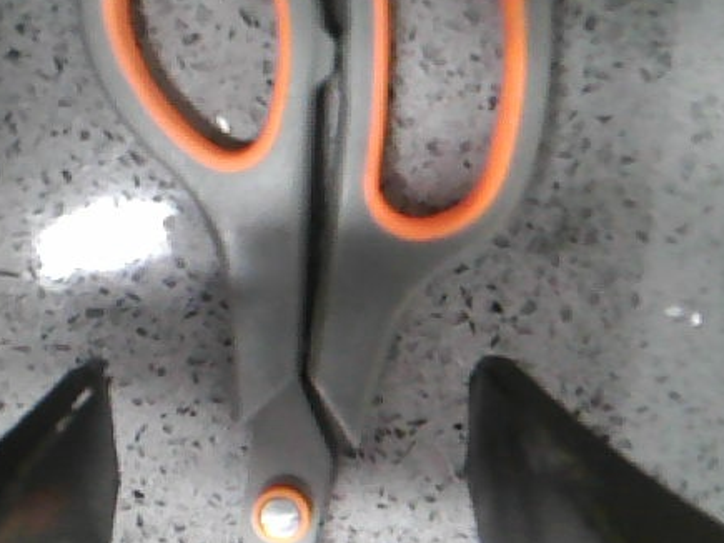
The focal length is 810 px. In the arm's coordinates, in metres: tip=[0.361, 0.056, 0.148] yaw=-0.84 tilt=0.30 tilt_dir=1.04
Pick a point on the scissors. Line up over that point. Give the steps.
Scissors: at (312, 312)
Going straight down, the gripper lands at: (308, 368)
Offset right in the image ≈ 0.001 m
Offset up in the image ≈ 0.010 m
Image right, in the arm's axes = (cos(yaw), sin(yaw)) = (cos(-0.84), sin(-0.84)) = (0.667, -0.745)
Image up, in the arm's axes = (-sin(yaw), cos(yaw)) = (0.745, 0.667)
Move = offset right × image right + offset up × image up = 0.001 × (0.667, -0.745) + 0.010 × (0.745, 0.667) = (0.008, 0.006) m
New position = tip + move = (0.361, 0.056) + (0.008, 0.006) = (0.369, 0.062) m
Distance to move = √(0.008² + 0.006²) = 0.010 m
Lined up already (within 0.02 m)? 0.010 < 0.02, so yes
